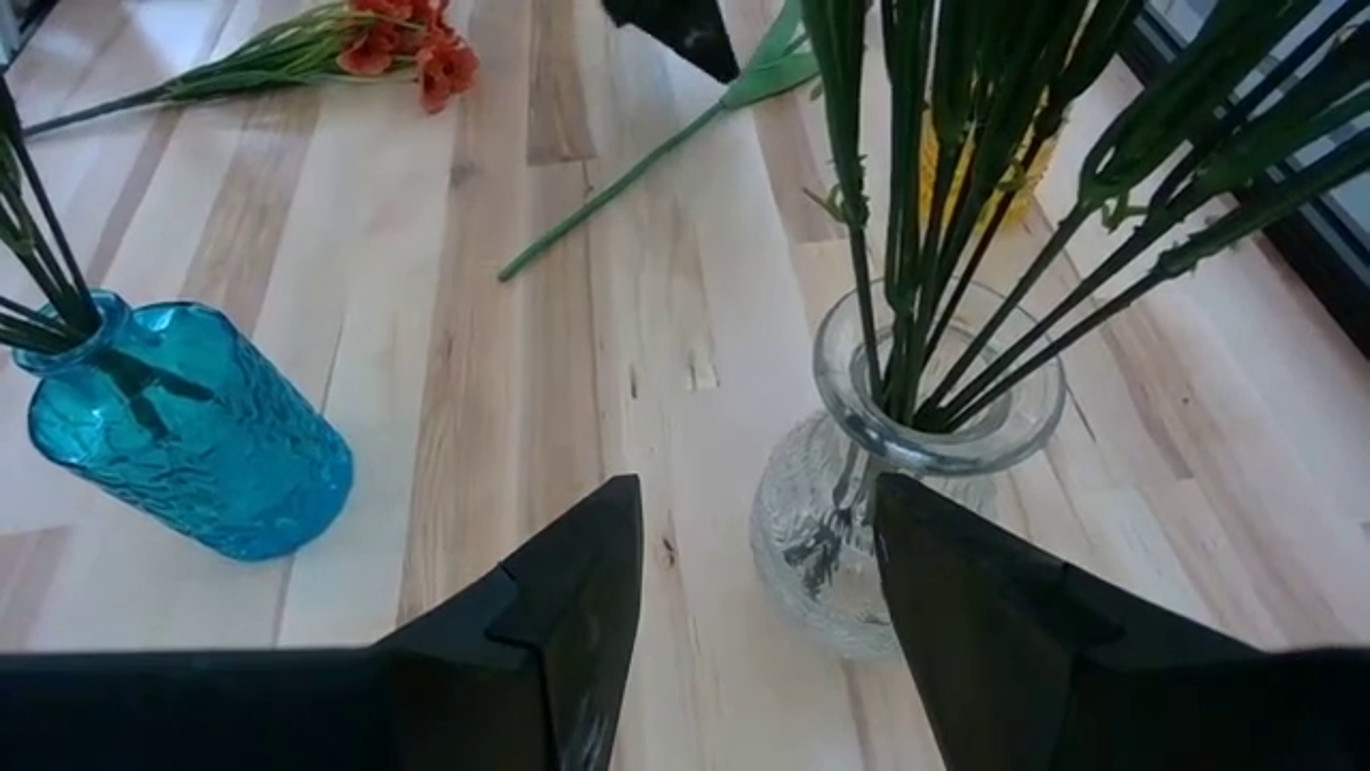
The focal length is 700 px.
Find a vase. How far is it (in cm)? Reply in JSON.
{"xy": [168, 414], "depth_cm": 20.6}
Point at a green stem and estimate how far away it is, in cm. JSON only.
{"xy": [716, 110], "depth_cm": 40.8}
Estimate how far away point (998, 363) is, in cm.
14.7
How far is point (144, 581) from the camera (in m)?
0.267
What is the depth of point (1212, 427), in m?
0.279
